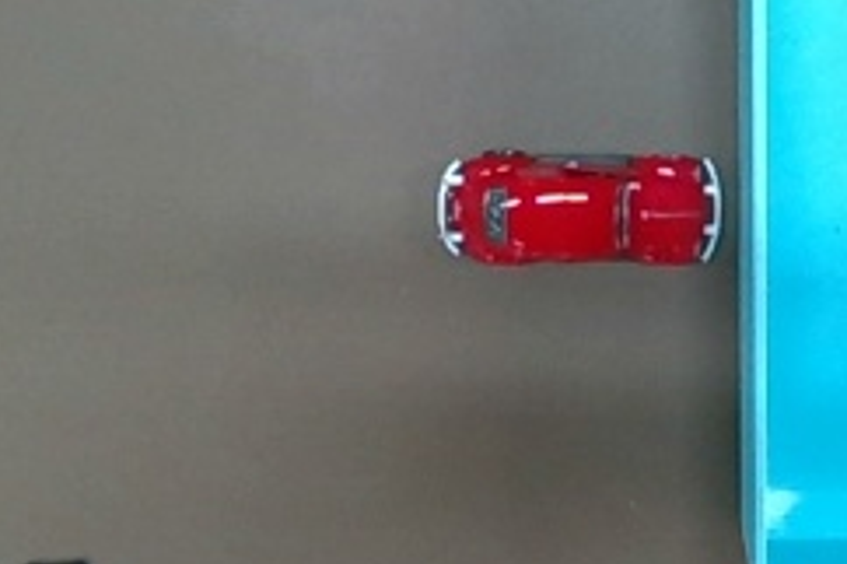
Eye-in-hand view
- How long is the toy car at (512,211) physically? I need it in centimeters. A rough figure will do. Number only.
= 12
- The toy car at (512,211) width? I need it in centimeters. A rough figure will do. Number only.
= 4
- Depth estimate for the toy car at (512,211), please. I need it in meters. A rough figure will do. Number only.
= 0.54
